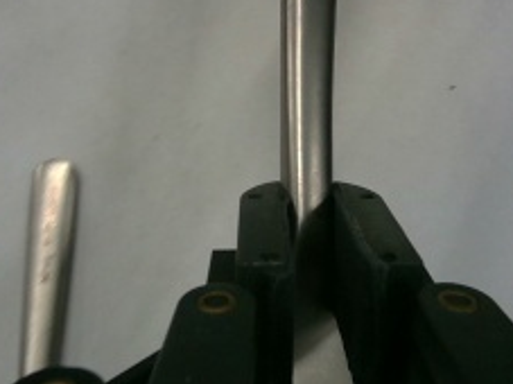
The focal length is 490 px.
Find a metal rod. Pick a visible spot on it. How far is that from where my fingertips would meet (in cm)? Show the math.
Where the fingertips would meet: pixel (307, 222), depth ~ 11.4 cm
Metal rod: pixel (55, 175), depth ~ 15.5 cm
Ahead = object depth - fingertip depth = 15.5 - 11.4 = 4.1 cm
Right of the fingertips ~ -7.6 cm
Down from the fingertips ~ -1.2 cm
Distance = sqrt(ahead**2 + right**2 + down**2) = sqrt(4.1**2 + (-7.6)**2 + (-1.2)**2) = 8.7 cm
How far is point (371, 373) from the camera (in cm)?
7.2
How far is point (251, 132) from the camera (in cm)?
17.2
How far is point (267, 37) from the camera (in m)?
0.180
